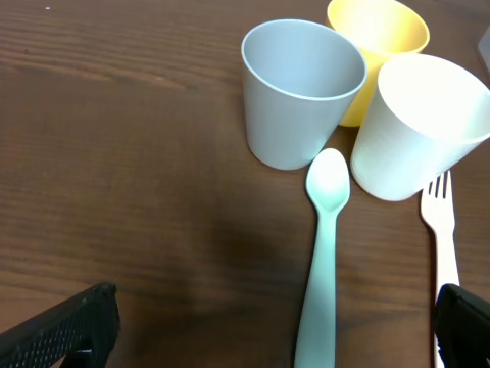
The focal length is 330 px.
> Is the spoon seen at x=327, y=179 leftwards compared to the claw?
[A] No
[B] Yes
[A]
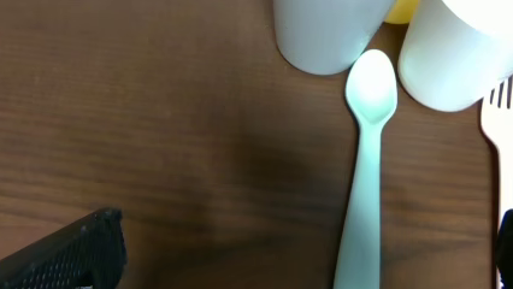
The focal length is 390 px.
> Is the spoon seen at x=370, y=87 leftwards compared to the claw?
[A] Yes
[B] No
[B]
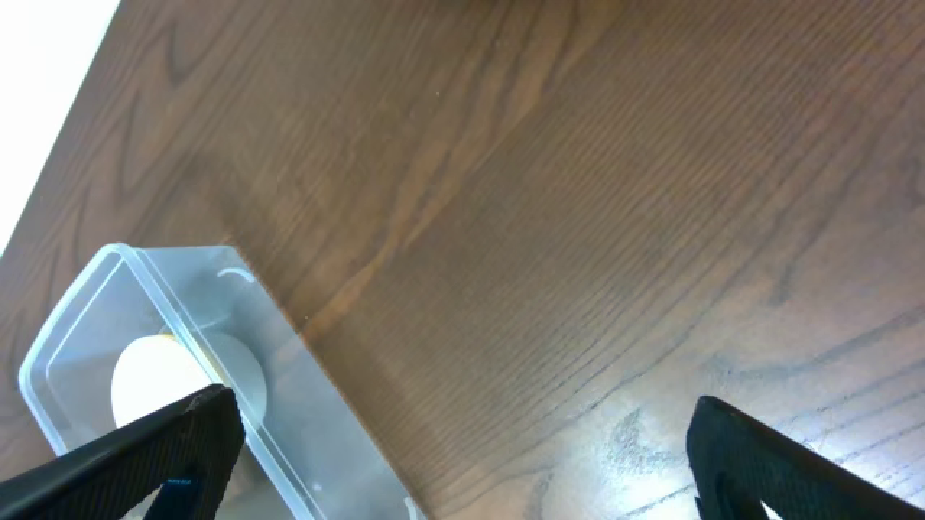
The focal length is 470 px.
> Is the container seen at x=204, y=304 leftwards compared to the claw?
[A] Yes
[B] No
[A]
